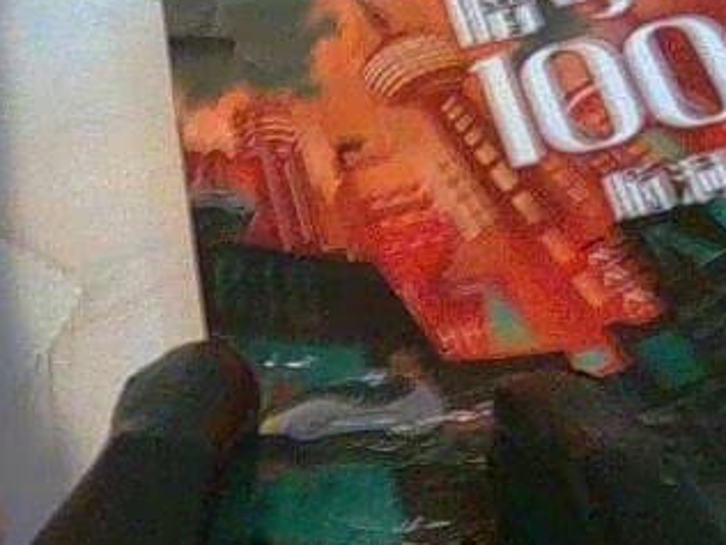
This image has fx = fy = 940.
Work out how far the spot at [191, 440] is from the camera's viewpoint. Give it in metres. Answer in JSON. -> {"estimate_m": 0.076}
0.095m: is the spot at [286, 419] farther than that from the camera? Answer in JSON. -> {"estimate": true}
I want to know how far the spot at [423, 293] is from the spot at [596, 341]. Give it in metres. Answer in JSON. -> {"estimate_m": 0.024}
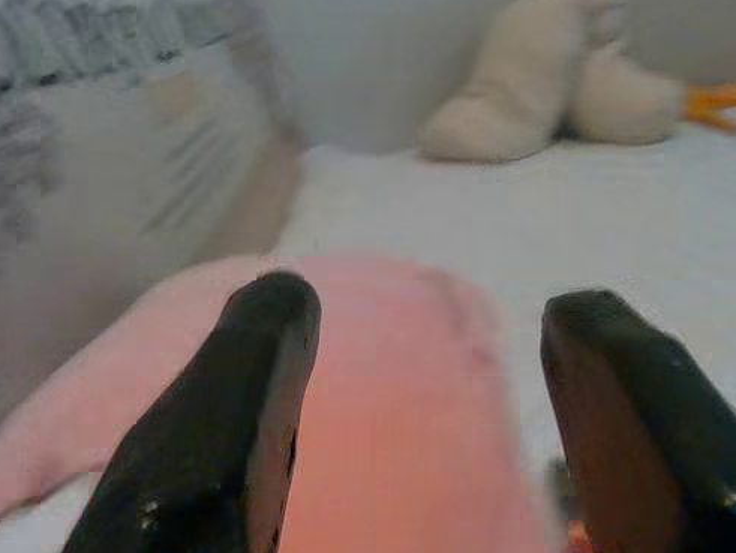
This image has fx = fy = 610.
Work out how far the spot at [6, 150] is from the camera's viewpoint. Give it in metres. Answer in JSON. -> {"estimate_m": 0.340}
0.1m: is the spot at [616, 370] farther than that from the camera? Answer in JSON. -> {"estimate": false}
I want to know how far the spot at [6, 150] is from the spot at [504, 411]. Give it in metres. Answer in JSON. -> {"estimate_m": 0.301}
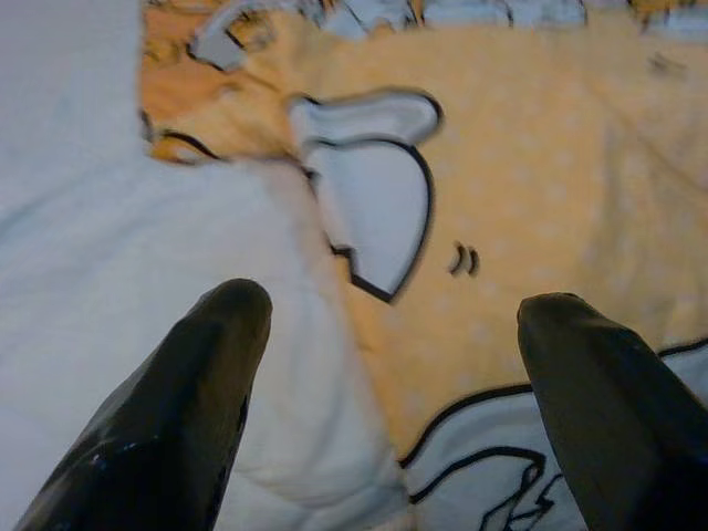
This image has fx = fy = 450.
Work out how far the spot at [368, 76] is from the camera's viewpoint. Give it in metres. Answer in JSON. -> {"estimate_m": 0.330}
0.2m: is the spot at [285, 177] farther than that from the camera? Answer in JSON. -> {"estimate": true}
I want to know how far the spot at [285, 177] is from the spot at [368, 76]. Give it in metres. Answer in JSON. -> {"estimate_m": 0.096}
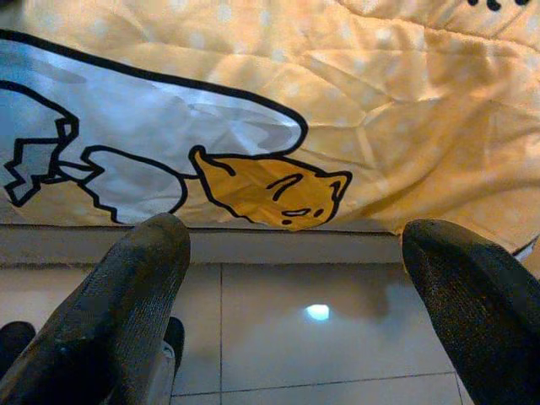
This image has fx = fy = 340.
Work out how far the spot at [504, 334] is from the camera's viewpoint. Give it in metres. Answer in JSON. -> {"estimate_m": 0.063}
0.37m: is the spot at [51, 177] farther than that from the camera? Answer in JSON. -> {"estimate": false}
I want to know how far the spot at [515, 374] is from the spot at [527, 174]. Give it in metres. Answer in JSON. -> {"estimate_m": 0.245}
